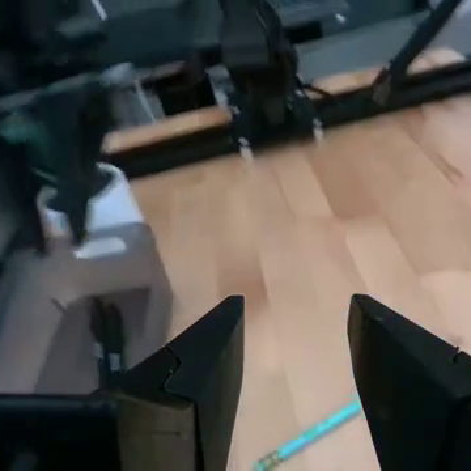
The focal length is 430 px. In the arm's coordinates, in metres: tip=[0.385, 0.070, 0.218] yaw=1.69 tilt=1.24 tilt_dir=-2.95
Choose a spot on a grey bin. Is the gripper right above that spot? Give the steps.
Grey bin: pixel (110, 336)
Going straight down, the gripper lands: below the image
Offset right in the image ≈ -0.199 m
Offset up in the image ≈ 0.178 m
Image right, in the arm's axes = (cos(yaw), sin(yaw)) = (cos(1.69), sin(1.69)) = (-0.119, 0.993)
Image up, in the arm's axes = (-sin(yaw), cos(yaw)) = (-0.993, -0.119)
Move = offset right * image right + offset up * image up = -0.199 * (-0.119, 0.993) + 0.178 * (-0.993, -0.119) = (-0.153, -0.219) m
Goal = tip + move = (0.385, 0.070) + (-0.153, -0.219) = (0.232, -0.149) m
Length of the move = sqrt((-0.153)^2 + (-0.219)^2) = 0.267 m
Lined up (within 0.02 m)? 0.267 >= 0.02, so no
